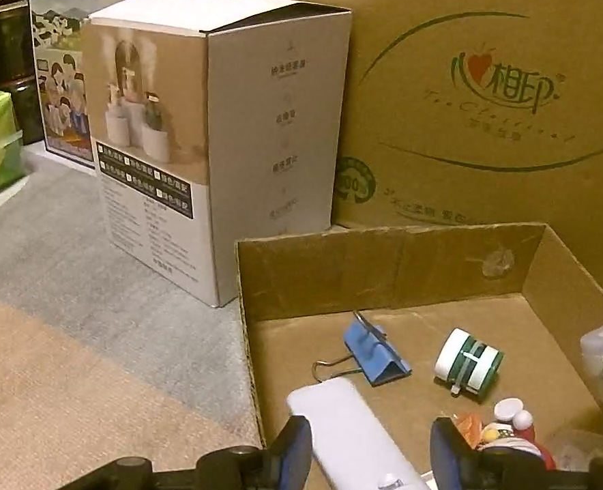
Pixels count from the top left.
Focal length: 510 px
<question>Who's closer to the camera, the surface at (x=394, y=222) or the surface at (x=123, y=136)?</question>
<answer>The surface at (x=123, y=136) is closer.</answer>
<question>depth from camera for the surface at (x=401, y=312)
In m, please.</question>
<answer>0.335 m, roughly.</answer>
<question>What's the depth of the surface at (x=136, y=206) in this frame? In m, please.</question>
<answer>About 0.344 m from the camera.</answer>
